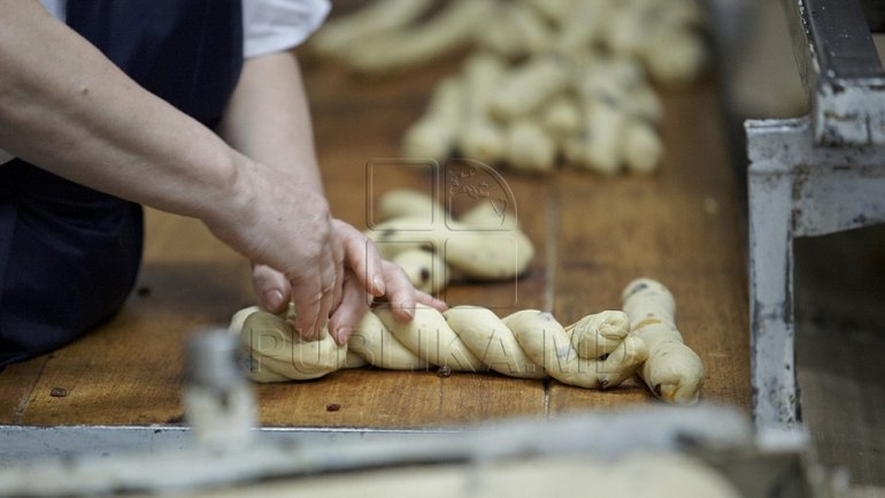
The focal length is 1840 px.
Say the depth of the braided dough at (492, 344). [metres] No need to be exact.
approximately 1.48 metres
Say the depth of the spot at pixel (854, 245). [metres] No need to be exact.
approximately 1.98 metres
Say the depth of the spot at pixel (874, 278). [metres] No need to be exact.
approximately 1.91 metres
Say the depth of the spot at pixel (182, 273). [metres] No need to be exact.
approximately 1.81 metres
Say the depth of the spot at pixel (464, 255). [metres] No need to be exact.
approximately 1.71 metres
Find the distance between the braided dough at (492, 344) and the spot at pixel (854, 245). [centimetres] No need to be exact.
approximately 65 centimetres
